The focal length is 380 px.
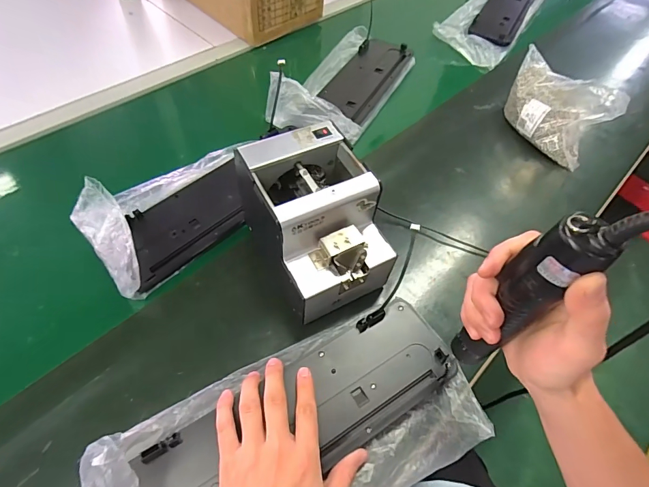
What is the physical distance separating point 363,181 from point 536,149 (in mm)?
457

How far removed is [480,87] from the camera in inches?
31.04

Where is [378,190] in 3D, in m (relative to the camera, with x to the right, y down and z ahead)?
(0.061, -0.059, 0.427)

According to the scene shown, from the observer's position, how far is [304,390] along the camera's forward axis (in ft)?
1.302

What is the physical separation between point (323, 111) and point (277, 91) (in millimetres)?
83

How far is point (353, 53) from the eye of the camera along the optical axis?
0.813 meters

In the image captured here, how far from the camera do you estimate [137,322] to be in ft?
1.497

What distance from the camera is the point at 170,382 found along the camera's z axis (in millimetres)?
429

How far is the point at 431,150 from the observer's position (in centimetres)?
66.7

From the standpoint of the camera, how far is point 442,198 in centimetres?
60.7

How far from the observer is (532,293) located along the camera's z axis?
26.7cm

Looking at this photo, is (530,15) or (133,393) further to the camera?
(530,15)

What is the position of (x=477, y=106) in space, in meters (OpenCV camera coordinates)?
(0.301, -0.270, 0.749)

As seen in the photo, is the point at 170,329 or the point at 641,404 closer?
the point at 170,329

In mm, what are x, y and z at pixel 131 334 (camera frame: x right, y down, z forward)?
(-227, 107, 448)

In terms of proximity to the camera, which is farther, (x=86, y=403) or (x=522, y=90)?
(x=522, y=90)

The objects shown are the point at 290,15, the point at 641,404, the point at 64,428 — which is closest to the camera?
the point at 64,428

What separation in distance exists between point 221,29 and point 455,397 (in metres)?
0.847

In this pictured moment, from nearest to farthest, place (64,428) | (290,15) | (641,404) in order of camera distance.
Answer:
(64,428) < (290,15) < (641,404)

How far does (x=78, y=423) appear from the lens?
39.6 cm

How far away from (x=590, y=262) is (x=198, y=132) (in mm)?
1252

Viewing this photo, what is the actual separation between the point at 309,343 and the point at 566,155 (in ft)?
1.808

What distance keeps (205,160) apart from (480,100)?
0.542 m
